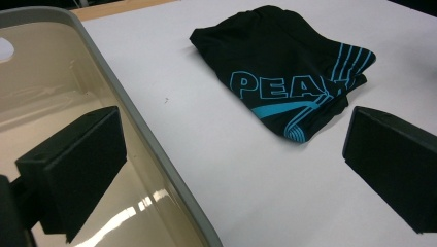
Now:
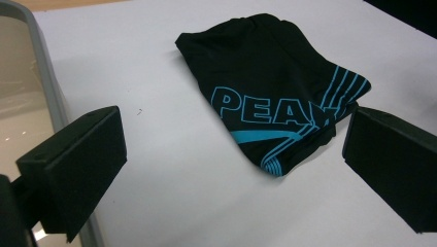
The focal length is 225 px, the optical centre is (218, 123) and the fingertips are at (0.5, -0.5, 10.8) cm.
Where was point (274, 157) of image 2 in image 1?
[296, 125]
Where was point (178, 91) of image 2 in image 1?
[198, 80]
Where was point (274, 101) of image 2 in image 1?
[288, 79]
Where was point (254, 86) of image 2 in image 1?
[268, 69]
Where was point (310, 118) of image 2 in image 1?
[324, 89]
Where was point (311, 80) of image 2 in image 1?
[319, 59]
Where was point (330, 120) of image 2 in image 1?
[342, 90]
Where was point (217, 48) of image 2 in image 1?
[229, 39]
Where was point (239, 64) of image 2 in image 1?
[251, 51]
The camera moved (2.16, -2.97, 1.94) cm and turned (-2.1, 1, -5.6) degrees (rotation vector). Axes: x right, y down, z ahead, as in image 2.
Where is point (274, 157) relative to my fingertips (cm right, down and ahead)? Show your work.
Match in image 1: (296, 125)
Lens distortion: small
Corrected for the turn = (296, 125) rotated by (2.1, -1, 5.6) degrees = (291, 124)
Disparity in y = 124 - 157 = -33 px
Pixels from centre = 124 - 123 = 1 px
Depth = (focal length * move down - pixels from centre * move ahead) / disparity = (225 * (-2.97) - 1 * 1.94) / (-33) = (-668.25 - 1.94) / (-33) = -670.19 / (-33) = 20.3 cm
Right of the camera = (x - centre x) * depth / focal length = (274 - 218) * 20.3 / 225 = 5.1 cm
Down from the camera = (y - centre y) * depth / focal length = (157 - 123) * 20.3 / 225 = 3.1 cm
Offset = (right, down, depth) - fingertips = (5.1, 3.1, 20.3) - (0.5, -0.5, 10.8) = (4.6, 3.6, 9.5) cm
Is that point where the fingertips would close? no
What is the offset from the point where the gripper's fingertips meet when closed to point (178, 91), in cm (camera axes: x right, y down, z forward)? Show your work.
Match in image 1: (198, 80)
Lens distortion: small
Corrected for the turn = (198, 80) rotated by (2.1, -1, 5.6) degrees = (199, 69)
Disparity in y = 69 - 91 = -22 px
Pixels from centre = 69 - 123 = -54 px
Depth = (focal length * move down - pixels from centre * move ahead) / disparity = (225 * (-2.97) - (-54) * 1.94) / (-22) = (-668.25 - (-104.76)) / (-22) = -563.49 / (-22) = 25.6 cm
Right of the camera = (x - centre x) * depth / focal length = (178 - 218) * 25.6 / 225 = -4.6 cm
Down from the camera = (y - centre y) * depth / focal length = (91 - 123) * 25.6 / 225 = -3.6 cm
Offset = (right, down, depth) - fingertips = (-4.6, -3.6, 25.6) - (0.5, -0.5, 10.8) = (-5.1, -3.1, 14.8) cm
Is that point where the fingertips would close? no
